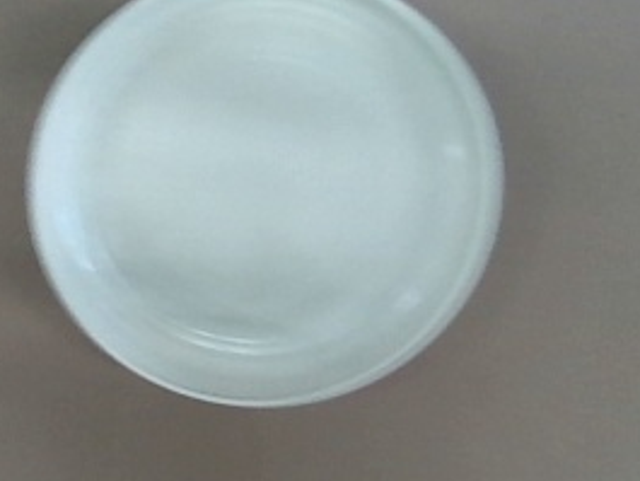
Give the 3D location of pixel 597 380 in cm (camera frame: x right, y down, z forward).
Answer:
(13.2, 6.8, 47.2)

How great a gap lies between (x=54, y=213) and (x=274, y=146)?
101 millimetres

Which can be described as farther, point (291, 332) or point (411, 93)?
point (291, 332)

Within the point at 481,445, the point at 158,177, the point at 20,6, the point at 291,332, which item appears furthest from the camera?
the point at 481,445

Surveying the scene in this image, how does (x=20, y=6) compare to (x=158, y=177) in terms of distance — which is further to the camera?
(x=158, y=177)

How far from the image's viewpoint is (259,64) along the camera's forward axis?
1.310 feet

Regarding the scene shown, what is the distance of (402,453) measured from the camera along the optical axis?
47.8cm

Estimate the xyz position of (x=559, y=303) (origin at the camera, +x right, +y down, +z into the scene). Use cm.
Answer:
(11.0, 3.0, 45.6)

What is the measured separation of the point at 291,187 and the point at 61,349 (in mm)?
137

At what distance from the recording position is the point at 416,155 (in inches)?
16.48

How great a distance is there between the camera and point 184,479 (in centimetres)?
47.4

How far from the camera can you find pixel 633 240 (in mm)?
448

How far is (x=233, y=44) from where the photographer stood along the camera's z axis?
0.40 meters

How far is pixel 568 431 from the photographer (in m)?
0.48

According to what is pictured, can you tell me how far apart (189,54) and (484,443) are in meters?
0.24

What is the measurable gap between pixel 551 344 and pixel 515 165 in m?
0.09

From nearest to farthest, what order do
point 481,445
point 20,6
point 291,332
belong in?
point 20,6 < point 291,332 < point 481,445

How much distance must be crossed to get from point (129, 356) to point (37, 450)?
87 millimetres

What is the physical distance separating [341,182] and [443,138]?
4.7 centimetres

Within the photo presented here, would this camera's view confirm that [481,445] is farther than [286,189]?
Yes

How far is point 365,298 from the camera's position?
1.436 feet

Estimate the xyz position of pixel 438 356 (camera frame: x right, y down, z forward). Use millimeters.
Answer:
(56, 56, 461)

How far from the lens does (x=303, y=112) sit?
409 millimetres
